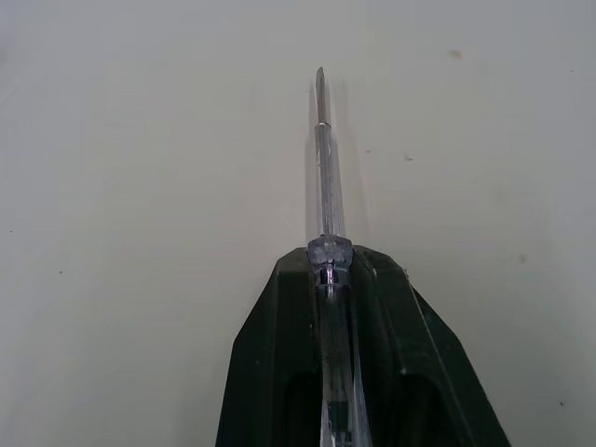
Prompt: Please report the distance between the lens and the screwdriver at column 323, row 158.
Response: The camera is 4.4in from the screwdriver at column 323, row 158.

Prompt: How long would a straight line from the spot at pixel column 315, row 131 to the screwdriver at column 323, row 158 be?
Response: I'd say 0.5in.

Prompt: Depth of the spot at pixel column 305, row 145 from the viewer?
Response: It's about 4.6in away.

